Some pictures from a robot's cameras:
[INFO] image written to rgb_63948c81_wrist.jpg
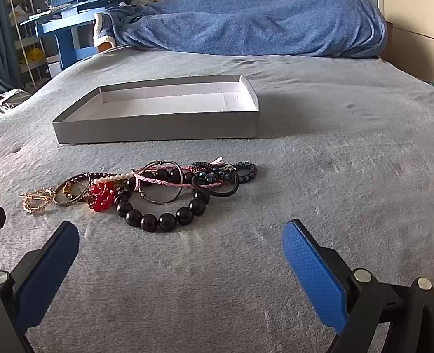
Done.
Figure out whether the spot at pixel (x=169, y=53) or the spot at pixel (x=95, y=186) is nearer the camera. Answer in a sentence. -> I'd say the spot at pixel (x=95, y=186).
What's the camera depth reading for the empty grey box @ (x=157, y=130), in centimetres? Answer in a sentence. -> I'd estimate 31 cm.
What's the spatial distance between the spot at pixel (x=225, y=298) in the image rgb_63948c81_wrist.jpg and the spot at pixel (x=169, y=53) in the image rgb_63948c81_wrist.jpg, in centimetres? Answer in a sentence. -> They're about 104 cm apart.
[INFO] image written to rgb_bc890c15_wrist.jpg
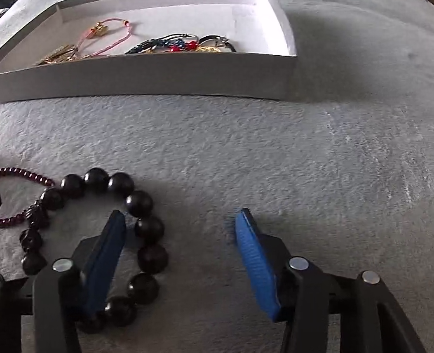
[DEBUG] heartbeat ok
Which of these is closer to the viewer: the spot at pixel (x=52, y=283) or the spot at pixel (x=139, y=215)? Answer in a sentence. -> The spot at pixel (x=52, y=283) is closer.
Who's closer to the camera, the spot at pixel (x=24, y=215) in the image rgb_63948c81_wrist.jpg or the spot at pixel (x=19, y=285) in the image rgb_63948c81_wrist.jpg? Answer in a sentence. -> The spot at pixel (x=19, y=285) in the image rgb_63948c81_wrist.jpg is closer to the camera.
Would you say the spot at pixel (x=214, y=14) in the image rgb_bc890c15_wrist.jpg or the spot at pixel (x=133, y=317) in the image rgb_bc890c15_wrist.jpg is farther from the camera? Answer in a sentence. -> The farther one is the spot at pixel (x=214, y=14) in the image rgb_bc890c15_wrist.jpg.
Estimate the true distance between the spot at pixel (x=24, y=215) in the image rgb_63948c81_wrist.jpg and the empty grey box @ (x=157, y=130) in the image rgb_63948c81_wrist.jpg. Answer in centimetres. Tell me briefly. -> Close to 19 cm.
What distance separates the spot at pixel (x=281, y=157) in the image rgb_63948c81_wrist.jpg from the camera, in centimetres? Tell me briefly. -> About 28 cm from the camera.
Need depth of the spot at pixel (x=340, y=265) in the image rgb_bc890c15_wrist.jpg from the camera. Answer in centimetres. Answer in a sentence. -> I'd say 11 cm.
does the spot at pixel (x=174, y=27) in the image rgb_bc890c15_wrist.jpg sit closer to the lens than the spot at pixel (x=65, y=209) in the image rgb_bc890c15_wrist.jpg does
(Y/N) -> N
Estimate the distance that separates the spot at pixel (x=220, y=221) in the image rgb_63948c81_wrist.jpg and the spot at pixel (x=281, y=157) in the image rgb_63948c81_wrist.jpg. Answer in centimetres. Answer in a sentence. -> The distance is about 12 cm.
